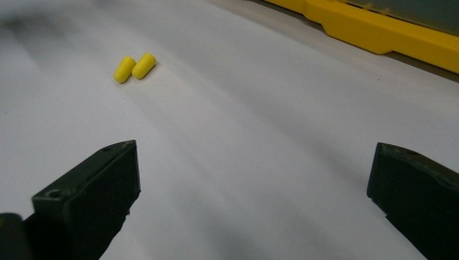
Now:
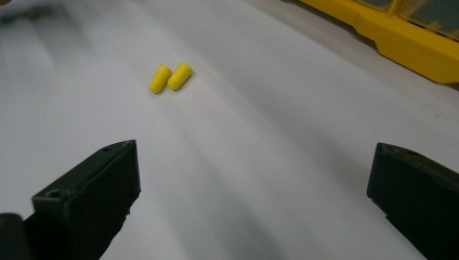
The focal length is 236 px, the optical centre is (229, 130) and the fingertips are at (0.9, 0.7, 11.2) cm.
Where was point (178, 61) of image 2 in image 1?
[141, 52]
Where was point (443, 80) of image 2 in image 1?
[382, 51]
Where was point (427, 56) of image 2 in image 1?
[366, 31]
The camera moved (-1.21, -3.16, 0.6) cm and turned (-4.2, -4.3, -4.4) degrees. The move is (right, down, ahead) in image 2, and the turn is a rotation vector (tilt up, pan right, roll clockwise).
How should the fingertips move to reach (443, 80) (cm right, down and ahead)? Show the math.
In image 1: (382, 51)
Lens distortion: small
With the camera's turn undone = (382, 51) rotated by (4.2, 4.3, 4.4) degrees = (420, 40)
Shift in y = 40 − 80 = -40 px
Pixels from centre = 40 − 130 = -90 px
Depth = (focal length × move down − pixels from centre × move ahead) ÷ shift = (236 × (-3.16) − (-90) × 0.6) ÷ (-40) = (-745.76 − (-54)) ÷ (-40) = -691.76 ÷ (-40) = 17.3 cm
Right of the camera ≈ 15.9 cm
Down from the camera ≈ -3.6 cm
From the fingertips = (right, down, depth) − fingertips = (15.9, -3.6, 17.3) − (0.9, 0.7, 11.2) = (15.0, -4.3, 6.1) cm
Between the fingers? no
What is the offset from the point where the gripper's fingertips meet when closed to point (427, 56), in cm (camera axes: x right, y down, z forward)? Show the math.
In image 1: (366, 31)
Lens distortion: small
With the camera's turn undone = (366, 31) rotated by (4.2, 4.3, 4.4) degrees = (405, 17)
Shift in y = 17 − 56 = -39 px
Pixels from centre = 17 − 130 = -113 px
Depth = (focal length × move down − pixels from centre × move ahead) ÷ shift = (236 × (-3.16) − (-113) × 0.6) ÷ (-39) = (-745.76 − (-67.8)) ÷ (-39) = -677.96 ÷ (-39) = 17.4 cm
Right of the camera = (x − centre x) × depth ÷ focal length = (427 − 229) × 17.4 ÷ 236 = 14.6 cm
Down from the camera = (y − centre y) × depth ÷ focal length = (56 − 130) × 17.4 ÷ 236 = -5.5 cm
From the fingertips = (right, down, depth) − fingertips = (14.6, -5.5, 17.4) − (0.9, 0.7, 11.2) = (13.7, -6.2, 6.2) cm
Between the fingers? no
